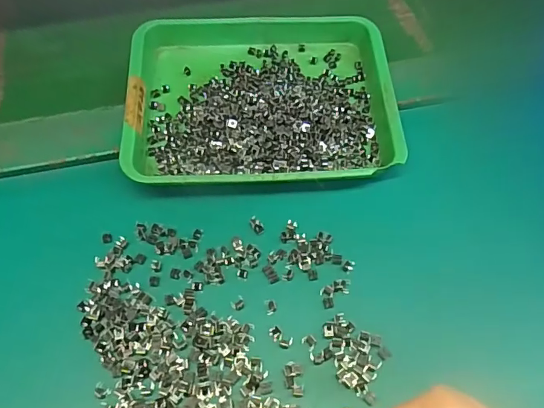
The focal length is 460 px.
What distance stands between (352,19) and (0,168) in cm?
32.3

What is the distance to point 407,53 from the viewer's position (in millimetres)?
456

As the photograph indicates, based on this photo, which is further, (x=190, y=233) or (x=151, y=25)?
(x=151, y=25)

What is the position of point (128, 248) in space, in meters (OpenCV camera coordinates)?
(-0.102, 0.031, 0.326)

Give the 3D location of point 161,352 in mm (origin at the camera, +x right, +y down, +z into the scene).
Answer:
(-68, 92, 283)

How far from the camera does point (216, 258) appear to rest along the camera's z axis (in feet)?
1.052

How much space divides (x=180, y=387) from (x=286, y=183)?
156 millimetres

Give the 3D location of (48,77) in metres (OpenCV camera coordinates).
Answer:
(-0.224, -0.127, 0.461)

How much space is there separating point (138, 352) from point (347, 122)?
23.5 cm

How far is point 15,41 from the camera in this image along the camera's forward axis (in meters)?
0.466

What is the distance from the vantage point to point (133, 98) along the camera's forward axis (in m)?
0.368

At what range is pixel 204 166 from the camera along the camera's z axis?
35.2cm

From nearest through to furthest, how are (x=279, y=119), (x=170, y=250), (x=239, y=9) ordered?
(x=170, y=250)
(x=279, y=119)
(x=239, y=9)

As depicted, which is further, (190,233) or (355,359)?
(190,233)

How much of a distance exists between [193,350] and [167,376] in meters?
0.021

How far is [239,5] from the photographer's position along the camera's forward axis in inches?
20.59

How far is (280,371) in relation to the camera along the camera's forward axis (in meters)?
0.280

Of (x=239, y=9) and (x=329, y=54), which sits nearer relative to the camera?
(x=329, y=54)

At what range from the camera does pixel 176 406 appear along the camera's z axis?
10.47 inches

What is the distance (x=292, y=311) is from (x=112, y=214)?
0.151 metres

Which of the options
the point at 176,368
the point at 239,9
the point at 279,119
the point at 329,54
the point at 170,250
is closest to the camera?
the point at 176,368

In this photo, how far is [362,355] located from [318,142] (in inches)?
6.51

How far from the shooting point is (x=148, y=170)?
36.4cm
